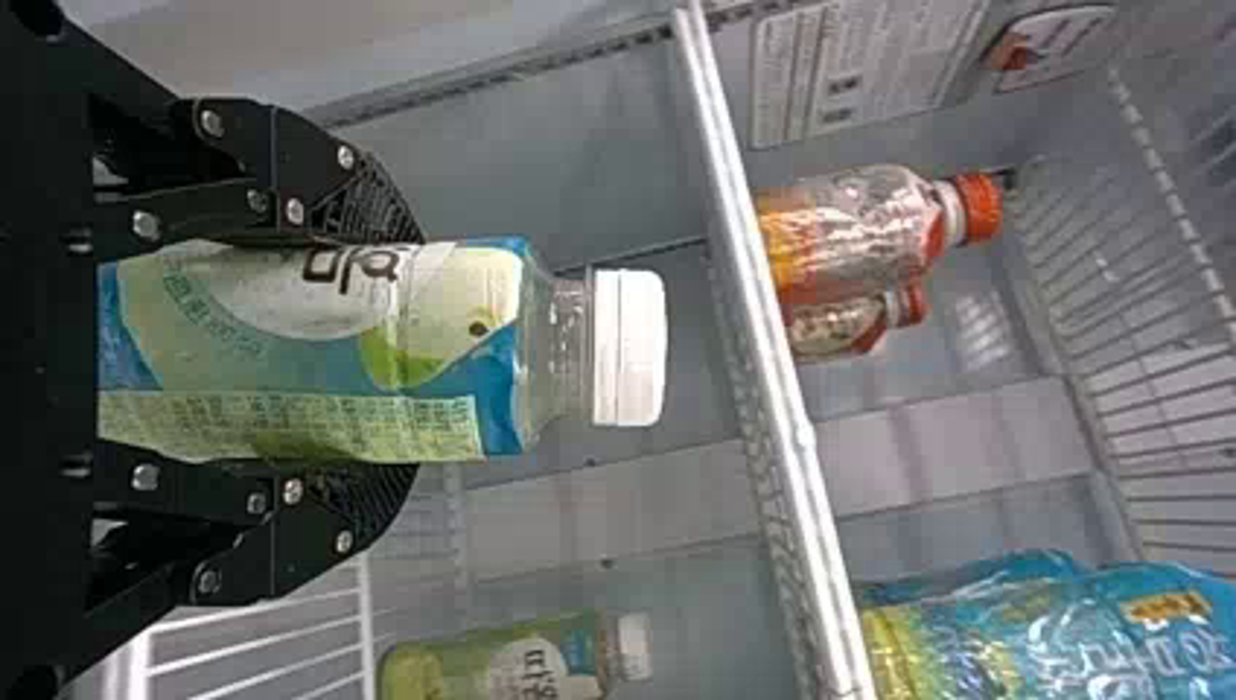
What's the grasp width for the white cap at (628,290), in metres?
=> about 0.018 m
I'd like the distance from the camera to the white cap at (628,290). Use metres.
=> about 0.160 m
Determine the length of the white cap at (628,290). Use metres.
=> about 0.039 m
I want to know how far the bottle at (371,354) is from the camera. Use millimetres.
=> about 141 mm
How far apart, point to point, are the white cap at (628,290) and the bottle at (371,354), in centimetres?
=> about 6.2 cm
